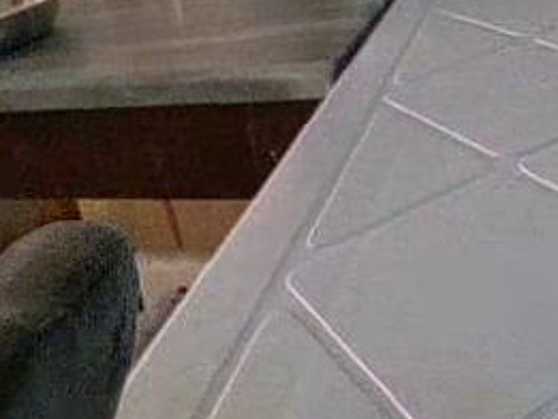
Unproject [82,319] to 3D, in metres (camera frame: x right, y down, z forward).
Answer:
(-0.019, 0.011, 0.085)

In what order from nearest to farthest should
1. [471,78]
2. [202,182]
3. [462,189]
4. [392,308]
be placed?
[392,308] → [462,189] → [471,78] → [202,182]

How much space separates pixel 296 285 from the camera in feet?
0.910

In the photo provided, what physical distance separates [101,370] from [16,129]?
53.0cm

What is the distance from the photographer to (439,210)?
12.09 inches

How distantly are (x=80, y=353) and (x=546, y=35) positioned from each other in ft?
1.446

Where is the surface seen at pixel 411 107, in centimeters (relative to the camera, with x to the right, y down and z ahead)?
(6.3, -4.9, 40.8)

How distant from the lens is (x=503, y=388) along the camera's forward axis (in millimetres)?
214

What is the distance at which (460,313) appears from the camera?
0.246m

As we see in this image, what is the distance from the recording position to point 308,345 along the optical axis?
0.804ft

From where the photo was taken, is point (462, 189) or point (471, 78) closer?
point (462, 189)

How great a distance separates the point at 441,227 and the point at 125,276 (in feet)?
0.685

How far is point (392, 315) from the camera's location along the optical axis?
251mm

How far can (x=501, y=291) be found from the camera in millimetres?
253

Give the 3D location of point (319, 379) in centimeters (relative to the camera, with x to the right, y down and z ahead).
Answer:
(1.1, 4.5, 23.0)

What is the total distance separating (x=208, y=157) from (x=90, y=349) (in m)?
0.479

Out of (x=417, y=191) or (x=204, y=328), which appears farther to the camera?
(x=417, y=191)

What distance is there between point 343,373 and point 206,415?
3.8 cm

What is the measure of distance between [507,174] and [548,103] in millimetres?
77

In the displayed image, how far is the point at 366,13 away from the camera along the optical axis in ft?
1.893

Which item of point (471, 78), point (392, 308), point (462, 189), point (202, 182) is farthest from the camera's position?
point (202, 182)

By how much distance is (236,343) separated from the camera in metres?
0.252
